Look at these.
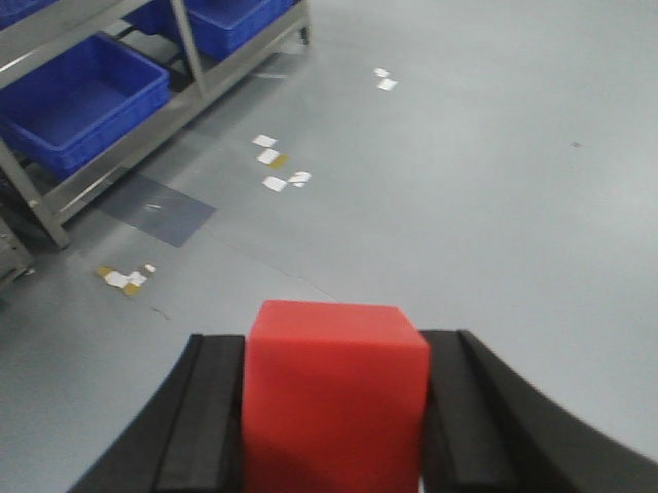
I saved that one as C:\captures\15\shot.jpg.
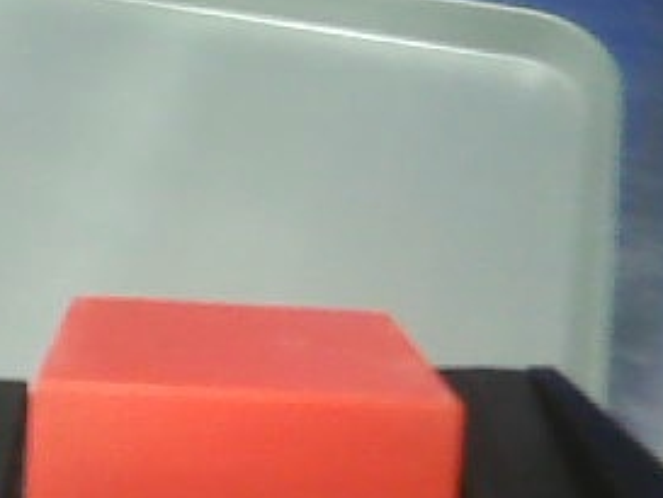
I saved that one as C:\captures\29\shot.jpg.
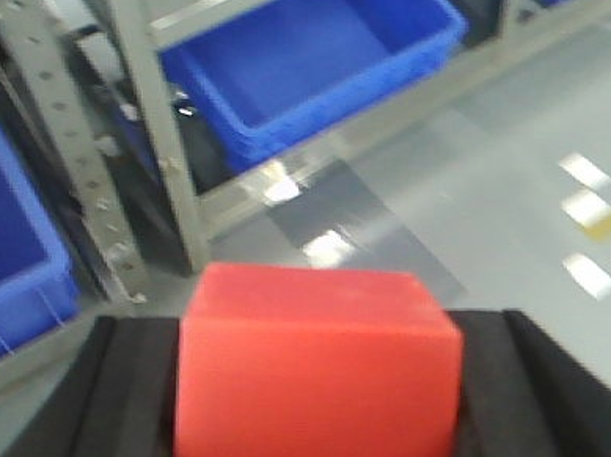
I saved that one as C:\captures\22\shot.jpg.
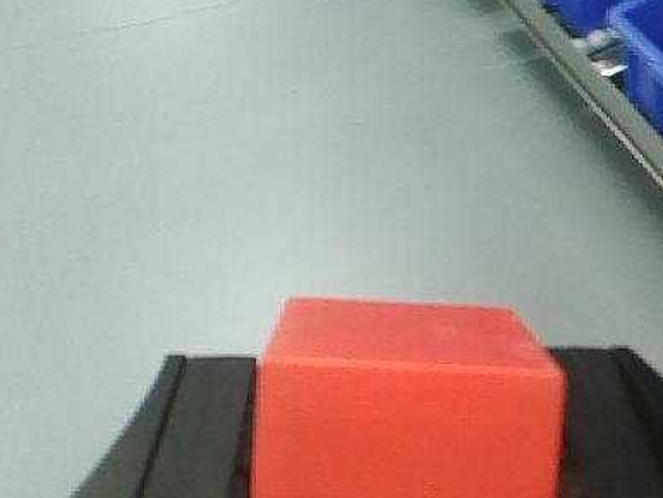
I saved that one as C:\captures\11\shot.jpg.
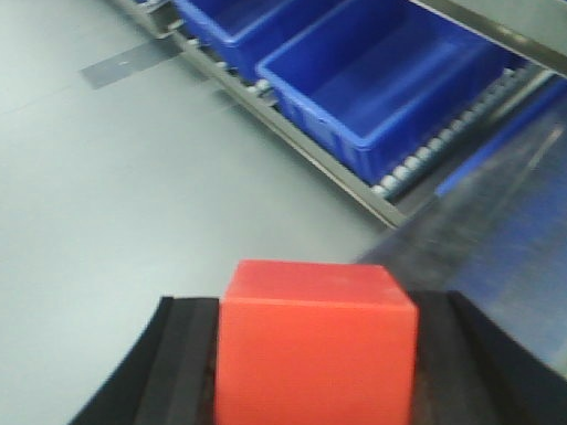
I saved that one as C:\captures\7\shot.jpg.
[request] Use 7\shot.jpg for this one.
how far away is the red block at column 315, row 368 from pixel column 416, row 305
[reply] Around 0.02 m.
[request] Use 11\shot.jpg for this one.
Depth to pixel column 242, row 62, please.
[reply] 1.55 m from the camera.
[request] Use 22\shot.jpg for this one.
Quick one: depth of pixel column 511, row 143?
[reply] Depth: 1.46 m.
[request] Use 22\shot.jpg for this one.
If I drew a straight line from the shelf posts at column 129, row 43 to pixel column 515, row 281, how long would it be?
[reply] 0.75 m
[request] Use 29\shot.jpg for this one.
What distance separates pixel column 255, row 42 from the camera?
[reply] Maybe 0.40 m.
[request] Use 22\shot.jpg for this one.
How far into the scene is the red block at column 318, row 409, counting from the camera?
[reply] Estimated at 0.10 m.
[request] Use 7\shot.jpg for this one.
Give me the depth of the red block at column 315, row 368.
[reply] Estimated at 0.10 m.
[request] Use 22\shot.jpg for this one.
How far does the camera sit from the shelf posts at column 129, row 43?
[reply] It's 0.85 m away.
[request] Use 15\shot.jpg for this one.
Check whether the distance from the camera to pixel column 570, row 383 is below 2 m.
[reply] Yes.
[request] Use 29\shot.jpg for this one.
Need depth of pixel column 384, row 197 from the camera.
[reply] It's 0.36 m away.
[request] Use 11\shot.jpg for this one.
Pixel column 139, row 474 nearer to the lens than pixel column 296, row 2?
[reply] Yes.
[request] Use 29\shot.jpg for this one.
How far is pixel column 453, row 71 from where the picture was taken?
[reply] Around 0.39 m.
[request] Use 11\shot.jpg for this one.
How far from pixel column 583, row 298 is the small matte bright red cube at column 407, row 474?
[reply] approx 1.18 m
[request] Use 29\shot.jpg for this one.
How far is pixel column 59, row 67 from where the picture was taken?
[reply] The camera is 0.39 m from pixel column 59, row 67.
